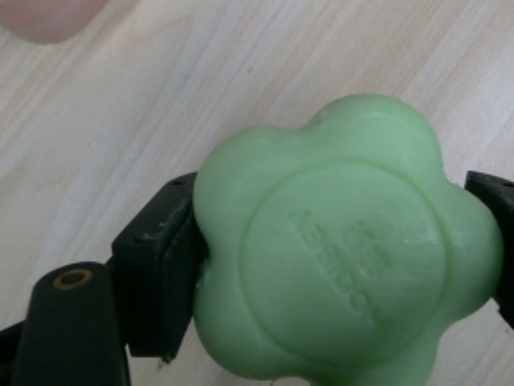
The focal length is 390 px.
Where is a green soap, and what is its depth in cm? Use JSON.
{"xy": [354, 258], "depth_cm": 7.1}
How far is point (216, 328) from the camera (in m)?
0.074
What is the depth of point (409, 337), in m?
0.072
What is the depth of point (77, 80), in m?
0.153
